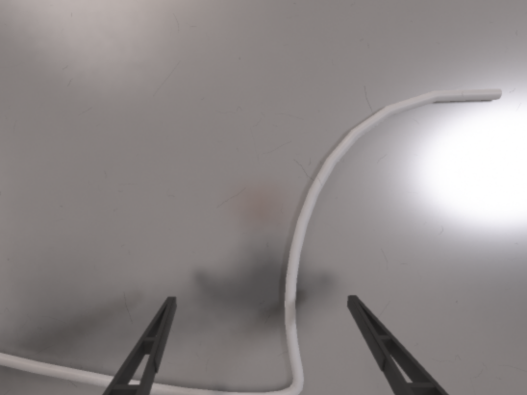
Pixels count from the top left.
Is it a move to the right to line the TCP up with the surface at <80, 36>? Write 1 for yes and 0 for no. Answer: 0
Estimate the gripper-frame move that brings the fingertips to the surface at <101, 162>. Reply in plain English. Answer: Roughly 84 mm to the left, 52 mm up and 50 mm forward.
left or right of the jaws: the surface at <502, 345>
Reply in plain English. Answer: That's right.
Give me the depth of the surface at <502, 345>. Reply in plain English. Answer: Roughly 160 mm from the viewpoint.
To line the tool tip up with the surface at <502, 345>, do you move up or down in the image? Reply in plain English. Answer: Direction: down.
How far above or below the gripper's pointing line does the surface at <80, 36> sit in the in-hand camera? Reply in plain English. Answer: About 118 mm up.
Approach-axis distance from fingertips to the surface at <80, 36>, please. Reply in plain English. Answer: Roughly 72 mm.
